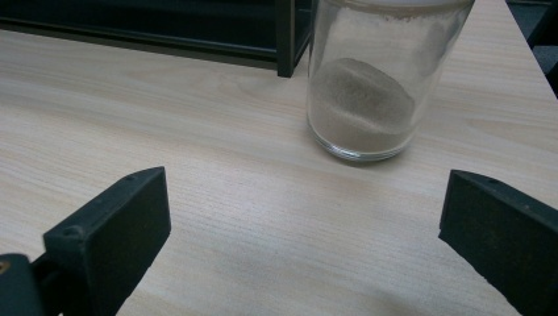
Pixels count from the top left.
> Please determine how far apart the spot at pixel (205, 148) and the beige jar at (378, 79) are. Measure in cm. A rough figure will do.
about 12cm
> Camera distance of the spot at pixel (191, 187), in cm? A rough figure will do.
about 17cm
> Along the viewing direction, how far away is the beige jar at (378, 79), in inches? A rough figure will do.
about 5in
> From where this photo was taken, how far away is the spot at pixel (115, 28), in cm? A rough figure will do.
about 29cm
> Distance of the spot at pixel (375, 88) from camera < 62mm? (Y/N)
N
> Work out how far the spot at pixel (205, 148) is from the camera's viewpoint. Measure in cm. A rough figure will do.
about 19cm
